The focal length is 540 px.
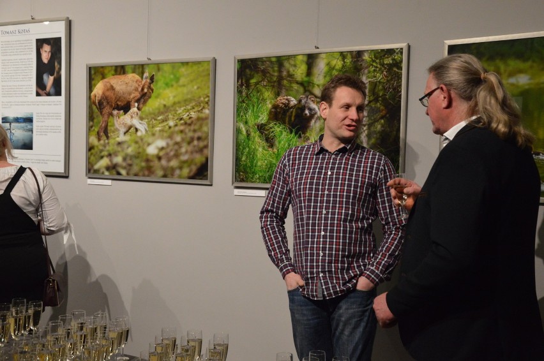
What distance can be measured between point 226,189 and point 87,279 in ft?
4.73

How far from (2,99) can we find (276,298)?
2880 mm

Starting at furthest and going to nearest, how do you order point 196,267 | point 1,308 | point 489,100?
1. point 196,267
2. point 1,308
3. point 489,100

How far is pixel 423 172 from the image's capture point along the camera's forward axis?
3.16 metres

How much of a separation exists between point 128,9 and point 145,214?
5.08ft

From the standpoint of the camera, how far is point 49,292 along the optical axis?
3.30 m

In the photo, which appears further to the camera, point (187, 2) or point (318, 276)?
point (187, 2)

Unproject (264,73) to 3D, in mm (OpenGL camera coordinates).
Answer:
(-53, 705, -3539)

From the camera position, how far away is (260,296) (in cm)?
364

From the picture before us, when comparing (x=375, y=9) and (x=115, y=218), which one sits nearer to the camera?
(x=375, y=9)

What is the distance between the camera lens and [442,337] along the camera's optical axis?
1871mm

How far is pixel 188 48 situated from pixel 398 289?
2551 millimetres

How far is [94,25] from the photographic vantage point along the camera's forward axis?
4148mm

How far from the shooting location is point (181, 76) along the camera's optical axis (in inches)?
150

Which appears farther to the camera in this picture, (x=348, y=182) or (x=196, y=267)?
(x=196, y=267)

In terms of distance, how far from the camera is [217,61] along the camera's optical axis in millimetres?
3730

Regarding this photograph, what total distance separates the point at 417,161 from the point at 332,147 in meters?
0.76

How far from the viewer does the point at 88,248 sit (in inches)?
166

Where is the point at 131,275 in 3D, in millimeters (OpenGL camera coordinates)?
(-1068, -719, -4070)

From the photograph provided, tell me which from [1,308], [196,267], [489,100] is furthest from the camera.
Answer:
[196,267]

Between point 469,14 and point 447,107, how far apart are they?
1305 mm

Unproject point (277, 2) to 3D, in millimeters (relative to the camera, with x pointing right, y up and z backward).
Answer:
(36, 1175, -3533)

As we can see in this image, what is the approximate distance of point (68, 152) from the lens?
4262mm
